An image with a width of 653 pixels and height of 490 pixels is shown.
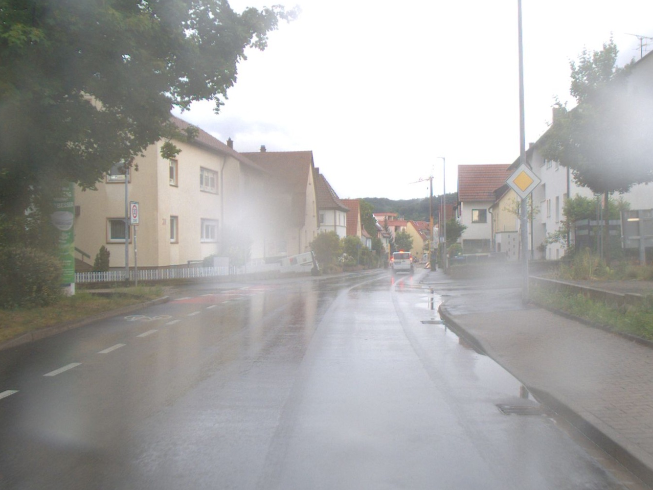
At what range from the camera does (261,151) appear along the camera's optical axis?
75381mm

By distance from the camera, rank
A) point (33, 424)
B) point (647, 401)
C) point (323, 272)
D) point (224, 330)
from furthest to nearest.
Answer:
point (323, 272) → point (224, 330) → point (33, 424) → point (647, 401)

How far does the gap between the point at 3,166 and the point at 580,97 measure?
13741mm

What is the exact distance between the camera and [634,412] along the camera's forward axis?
677 centimetres

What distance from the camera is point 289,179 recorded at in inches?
2849

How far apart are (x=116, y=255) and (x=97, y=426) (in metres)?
33.1

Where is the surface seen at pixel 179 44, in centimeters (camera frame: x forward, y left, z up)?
(1352, 250, 325)

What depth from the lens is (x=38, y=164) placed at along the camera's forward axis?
13.9 m

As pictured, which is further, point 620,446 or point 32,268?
point 32,268

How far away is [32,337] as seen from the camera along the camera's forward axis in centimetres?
1266

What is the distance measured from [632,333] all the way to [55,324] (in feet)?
31.4

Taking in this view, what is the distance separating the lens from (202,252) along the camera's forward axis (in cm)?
4530

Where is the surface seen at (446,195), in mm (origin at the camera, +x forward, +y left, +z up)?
(18060, -2752, 1096)

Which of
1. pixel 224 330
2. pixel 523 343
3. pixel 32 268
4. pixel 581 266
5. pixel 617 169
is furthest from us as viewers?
pixel 224 330

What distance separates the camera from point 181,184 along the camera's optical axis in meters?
41.9

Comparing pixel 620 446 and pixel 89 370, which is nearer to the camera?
pixel 620 446

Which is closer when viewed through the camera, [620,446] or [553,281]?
[620,446]

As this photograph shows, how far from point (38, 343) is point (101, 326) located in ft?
7.71

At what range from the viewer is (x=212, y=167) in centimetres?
4742

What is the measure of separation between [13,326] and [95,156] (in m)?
3.48

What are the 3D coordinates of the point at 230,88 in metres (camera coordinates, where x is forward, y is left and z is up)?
(15.79, 1.92, 2.97)

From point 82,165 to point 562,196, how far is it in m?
30.2

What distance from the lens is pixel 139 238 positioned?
38.7 metres
